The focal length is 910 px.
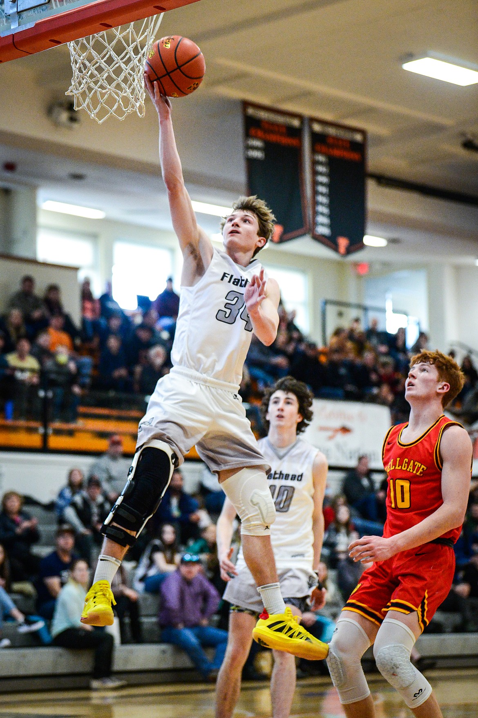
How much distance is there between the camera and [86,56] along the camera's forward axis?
243 inches

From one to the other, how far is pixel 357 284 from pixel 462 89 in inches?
478

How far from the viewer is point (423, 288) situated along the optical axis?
2433 centimetres

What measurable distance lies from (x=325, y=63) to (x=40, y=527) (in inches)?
280

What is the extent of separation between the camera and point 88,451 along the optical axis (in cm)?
1268

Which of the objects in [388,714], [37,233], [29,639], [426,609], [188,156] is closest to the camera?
[426,609]

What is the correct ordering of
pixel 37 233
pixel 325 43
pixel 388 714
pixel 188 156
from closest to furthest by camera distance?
pixel 388 714 → pixel 325 43 → pixel 188 156 → pixel 37 233

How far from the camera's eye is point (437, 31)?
11438 millimetres

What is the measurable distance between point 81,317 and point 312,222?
199 inches

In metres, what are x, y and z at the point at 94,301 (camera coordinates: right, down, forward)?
(-2.60, -1.05, 16.53)

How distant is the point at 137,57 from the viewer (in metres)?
5.71

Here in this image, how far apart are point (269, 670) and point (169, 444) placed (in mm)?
6456

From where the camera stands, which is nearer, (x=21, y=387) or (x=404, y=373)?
(x=21, y=387)

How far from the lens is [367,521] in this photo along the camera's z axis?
12.9 m

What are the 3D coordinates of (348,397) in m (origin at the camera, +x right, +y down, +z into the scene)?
(1.87, 0.66, 15.62)

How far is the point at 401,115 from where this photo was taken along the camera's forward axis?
14047 millimetres

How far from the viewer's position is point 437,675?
10688 mm

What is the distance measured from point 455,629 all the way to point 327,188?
642 cm

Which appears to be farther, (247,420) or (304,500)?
(304,500)

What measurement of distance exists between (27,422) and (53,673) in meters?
3.99

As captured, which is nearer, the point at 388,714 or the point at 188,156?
the point at 388,714

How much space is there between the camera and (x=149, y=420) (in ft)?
14.9

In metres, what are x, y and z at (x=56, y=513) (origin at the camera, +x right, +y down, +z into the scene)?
(-2.32, 1.98, 11.65)
